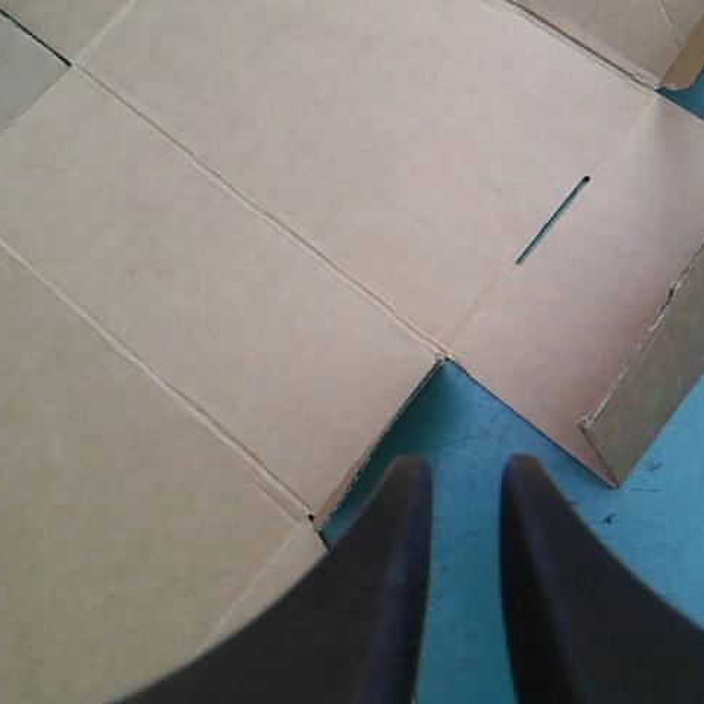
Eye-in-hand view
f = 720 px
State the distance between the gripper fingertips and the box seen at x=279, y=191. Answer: 0.308 m
